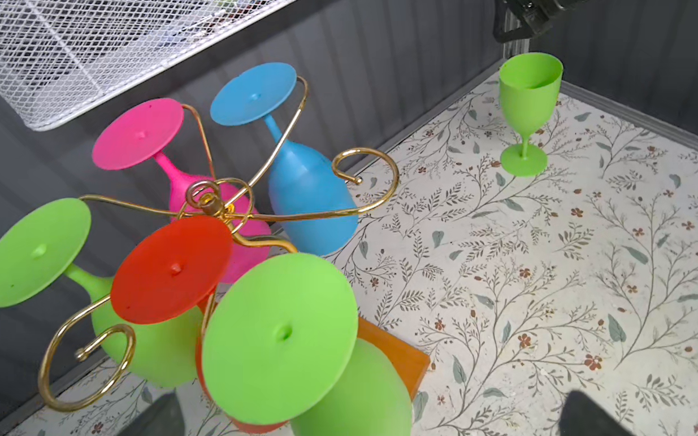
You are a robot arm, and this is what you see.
The distance between the lens and the surface at (345, 39) is 597 mm.
In this image, the depth of the surface at (637, 363) is roughly 423 mm.
The 3D distance between the surface at (345, 39) and the surface at (244, 367) comes to 536 mm.
The distance between the lens and the surface at (598, 176) is 571 mm.
